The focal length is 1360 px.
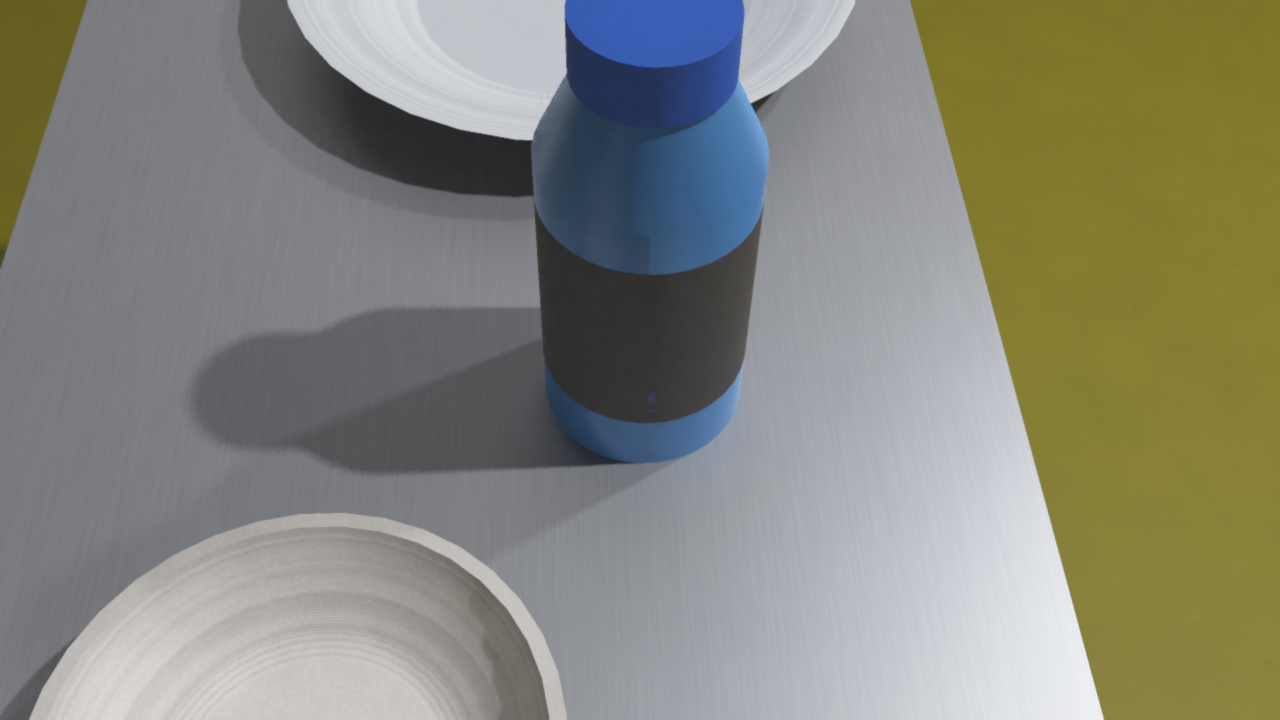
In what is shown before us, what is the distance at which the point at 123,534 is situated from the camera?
281mm

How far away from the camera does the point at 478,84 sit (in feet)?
1.174

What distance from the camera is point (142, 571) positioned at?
275 millimetres

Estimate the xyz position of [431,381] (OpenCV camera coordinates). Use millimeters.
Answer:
(-47, 5, 306)

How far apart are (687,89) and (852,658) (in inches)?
4.61

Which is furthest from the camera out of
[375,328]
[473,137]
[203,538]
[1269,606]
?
[1269,606]

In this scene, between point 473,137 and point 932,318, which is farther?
point 473,137

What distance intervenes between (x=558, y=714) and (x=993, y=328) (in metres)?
0.145

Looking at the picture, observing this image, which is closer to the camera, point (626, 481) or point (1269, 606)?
point (626, 481)

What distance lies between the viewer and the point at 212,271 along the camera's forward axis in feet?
1.068

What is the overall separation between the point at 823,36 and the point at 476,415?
138mm

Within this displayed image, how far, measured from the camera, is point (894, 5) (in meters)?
0.393

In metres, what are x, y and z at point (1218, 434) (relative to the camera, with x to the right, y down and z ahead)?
(0.380, 0.049, 0.892)

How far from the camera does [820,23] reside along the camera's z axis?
14.13 inches

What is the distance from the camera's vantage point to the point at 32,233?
1.089ft

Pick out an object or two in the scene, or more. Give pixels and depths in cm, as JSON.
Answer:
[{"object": "bottle", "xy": [647, 225], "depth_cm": 23.6}]

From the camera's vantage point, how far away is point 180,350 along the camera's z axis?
12.23 inches

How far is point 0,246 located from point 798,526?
0.856 metres
